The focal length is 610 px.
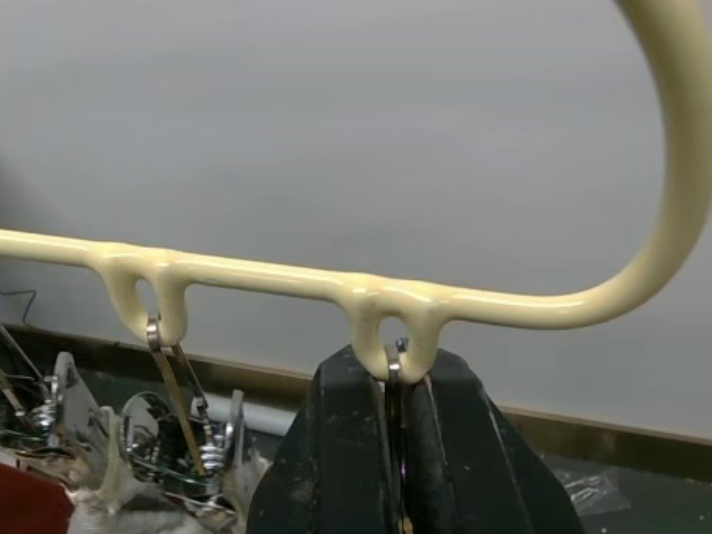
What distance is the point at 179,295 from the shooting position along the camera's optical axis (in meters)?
0.095

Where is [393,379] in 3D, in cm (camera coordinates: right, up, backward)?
(0.5, -1.6, -8.6)

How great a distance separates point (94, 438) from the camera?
12.3cm

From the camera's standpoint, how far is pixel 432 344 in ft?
0.273

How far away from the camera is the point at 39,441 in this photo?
11.7cm

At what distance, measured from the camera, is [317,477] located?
0.066 m

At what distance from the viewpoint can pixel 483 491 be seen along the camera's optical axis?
64 mm

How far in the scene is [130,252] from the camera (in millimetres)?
95

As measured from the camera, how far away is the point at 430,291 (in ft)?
0.268

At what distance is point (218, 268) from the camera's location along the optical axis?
0.092 meters

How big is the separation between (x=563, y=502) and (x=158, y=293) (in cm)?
6.5

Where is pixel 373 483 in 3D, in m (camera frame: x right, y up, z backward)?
(0.002, -0.023, -0.065)

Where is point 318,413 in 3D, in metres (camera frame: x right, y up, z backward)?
(-0.005, -0.019, -0.076)
